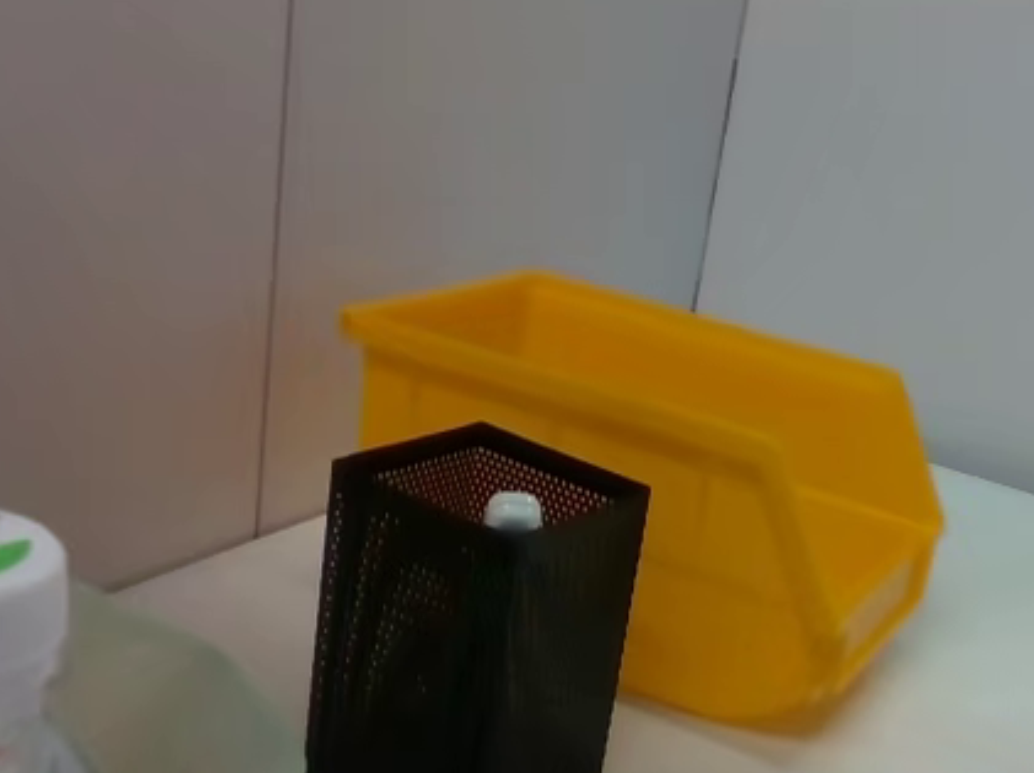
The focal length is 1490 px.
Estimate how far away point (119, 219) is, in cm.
52.9
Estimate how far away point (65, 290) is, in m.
0.517
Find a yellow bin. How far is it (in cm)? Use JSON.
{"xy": [777, 452], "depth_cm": 51.2}
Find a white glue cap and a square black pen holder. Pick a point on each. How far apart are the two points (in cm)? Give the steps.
White glue cap: at (13, 590), depth ~ 19.9 cm
Square black pen holder: at (472, 639), depth ~ 43.6 cm
Gap in the image plane ~ 3.2 cm
Depth gap = 43.6 - 19.9 = 23.7 cm
Total distance = sqrt(gap in the image plane**2 + depth gap**2) = sqrt(3.2**2 + 23.7**2) = 23.9 cm
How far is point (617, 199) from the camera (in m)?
0.855
